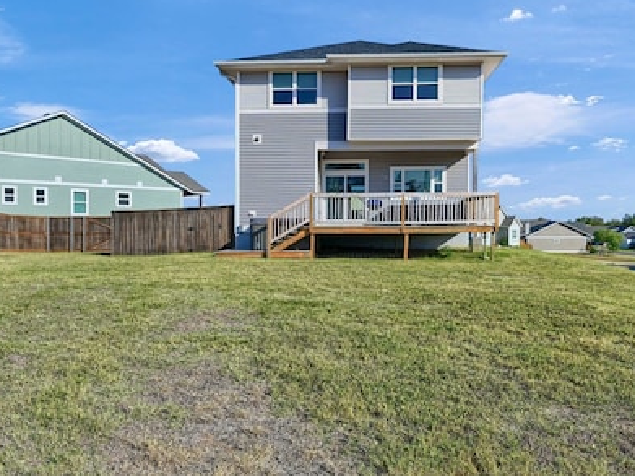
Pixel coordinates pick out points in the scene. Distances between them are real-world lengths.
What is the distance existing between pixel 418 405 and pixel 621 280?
27.6 ft

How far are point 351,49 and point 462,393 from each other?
14.6 metres

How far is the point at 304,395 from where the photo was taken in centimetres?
414

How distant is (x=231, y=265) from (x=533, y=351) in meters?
7.84

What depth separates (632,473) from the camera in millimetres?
3021

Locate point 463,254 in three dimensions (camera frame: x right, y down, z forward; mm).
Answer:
(4168, 456, 15110)

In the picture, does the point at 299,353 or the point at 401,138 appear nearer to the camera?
the point at 299,353

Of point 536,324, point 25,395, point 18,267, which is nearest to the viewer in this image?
point 25,395

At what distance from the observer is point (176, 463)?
10.6 feet

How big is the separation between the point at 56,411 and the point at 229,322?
97.0 inches

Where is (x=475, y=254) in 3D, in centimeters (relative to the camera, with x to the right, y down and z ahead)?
(445, 45, 1496)

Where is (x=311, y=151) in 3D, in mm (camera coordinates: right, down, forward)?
(-179, -2697, 16835)

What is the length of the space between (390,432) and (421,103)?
13.7 m

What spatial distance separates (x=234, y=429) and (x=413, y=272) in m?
7.43

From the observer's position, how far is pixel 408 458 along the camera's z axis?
10.5 ft

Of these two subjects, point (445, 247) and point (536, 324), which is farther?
point (445, 247)

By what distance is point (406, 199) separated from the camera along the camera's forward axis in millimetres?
14640

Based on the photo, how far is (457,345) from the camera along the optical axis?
5.31m

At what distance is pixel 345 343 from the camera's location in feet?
17.6

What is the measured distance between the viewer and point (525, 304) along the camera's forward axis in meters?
7.06

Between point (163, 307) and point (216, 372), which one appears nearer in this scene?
point (216, 372)

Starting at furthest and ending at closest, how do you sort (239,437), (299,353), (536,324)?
1. (536,324)
2. (299,353)
3. (239,437)

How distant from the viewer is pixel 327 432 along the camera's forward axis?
11.7 feet
